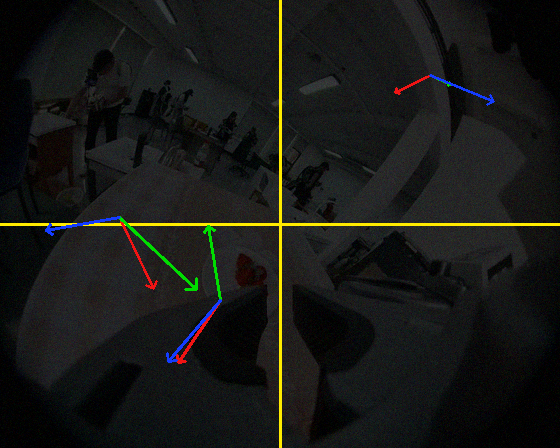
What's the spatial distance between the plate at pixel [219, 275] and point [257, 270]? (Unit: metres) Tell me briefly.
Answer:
0.07m or so.
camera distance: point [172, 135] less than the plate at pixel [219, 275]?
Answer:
No.
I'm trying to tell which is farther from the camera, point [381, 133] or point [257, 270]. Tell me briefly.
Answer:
Point [381, 133] is the more distant one.
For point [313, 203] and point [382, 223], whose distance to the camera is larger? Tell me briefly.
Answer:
I'd go with point [313, 203].
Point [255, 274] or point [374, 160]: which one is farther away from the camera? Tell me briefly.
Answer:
Point [374, 160] is further away.
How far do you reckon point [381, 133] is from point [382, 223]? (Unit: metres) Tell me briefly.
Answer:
2.57m
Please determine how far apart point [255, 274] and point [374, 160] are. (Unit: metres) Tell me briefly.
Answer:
Roughly 4.66m in a straight line.
